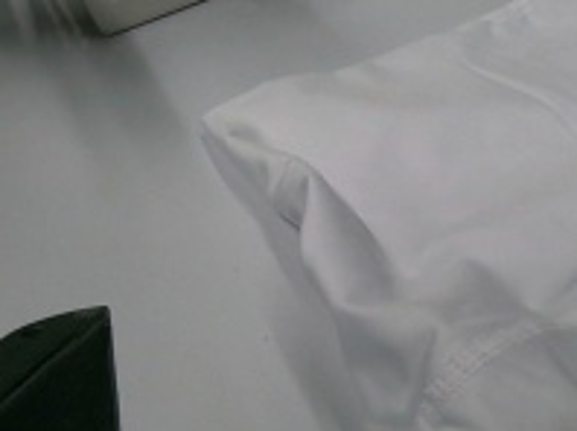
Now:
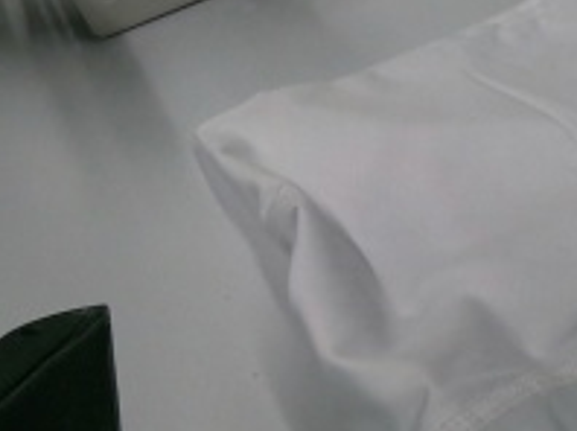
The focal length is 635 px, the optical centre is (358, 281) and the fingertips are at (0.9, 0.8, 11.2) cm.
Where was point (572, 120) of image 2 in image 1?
[562, 105]
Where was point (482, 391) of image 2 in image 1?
[486, 331]
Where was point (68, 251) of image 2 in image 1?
[77, 232]
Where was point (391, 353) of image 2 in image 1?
[401, 303]
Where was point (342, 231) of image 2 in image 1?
[347, 206]
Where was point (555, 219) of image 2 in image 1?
[548, 191]
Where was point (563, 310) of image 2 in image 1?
[558, 269]
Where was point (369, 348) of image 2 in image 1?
[379, 299]
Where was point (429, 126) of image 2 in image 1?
[428, 111]
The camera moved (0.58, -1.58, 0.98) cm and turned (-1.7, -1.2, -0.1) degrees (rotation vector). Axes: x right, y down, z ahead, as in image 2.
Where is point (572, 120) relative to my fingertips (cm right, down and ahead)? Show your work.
In image 1: (562, 105)
Lens distortion: small
Corrected for the turn = (562, 105) rotated by (1.7, 1.2, 0.1) degrees = (579, 84)
Disparity in y = 84 − 120 = -36 px
Pixels from centre = 84 − 281 = -197 px
Depth = (focal length × move down − pixels from centre × move ahead) ÷ disparity = (635 × (-1.58) − (-197) × 0.98) ÷ (-36) = (-1003.3 − (-193.06)) ÷ (-36) = -810.24 ÷ (-36) = 22.5 cm
Right of the camera = (x − centre x) × depth ÷ focal length = (572 − 358) × 22.5 ÷ 635 = 7.6 cm
Down from the camera = (y − centre y) × depth ÷ focal length = (120 − 281) × 22.5 ÷ 635 = -5.7 cm
Offset = (right, down, depth) − fingertips = (7.6, -5.7, 22.5) − (0.9, 0.8, 11.2) = (6.7, -6.5, 11.3) cm
If I closed now, would that point be between the fingertips? no
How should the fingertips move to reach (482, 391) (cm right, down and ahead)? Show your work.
In image 1: (486, 331)
Lens distortion: small
Corrected for the turn = (486, 331) rotated by (1.7, 1.2, 0.1) degrees = (500, 312)
Disparity in y = 312 − 391 = -79 px
Pixels from centre = 312 − 281 = 31 px
Depth = (focal length × move down − pixels from centre × move ahead) ÷ disparity = (635 × (-1.58) − 31 × 0.98) ÷ (-79) = (-1003.3 − 30.38) ÷ (-79) = -1033.68 ÷ (-79) = 13.1 cm
Right of the camera = (x − centre x) × depth ÷ focal length = (482 − 358) × 13.1 ÷ 635 = 2.6 cm
Down from the camera = (y − centre y) × depth ÷ focal length = (391 − 281) × 13.1 ÷ 635 = 2.3 cm
Offset = (right, down, depth) − fingertips = (2.6, 2.3, 13.1) − (0.9, 0.8, 11.2) = (1.7, 1.5, 1.9) cm
If I closed now, would that point be between the fingertips? no
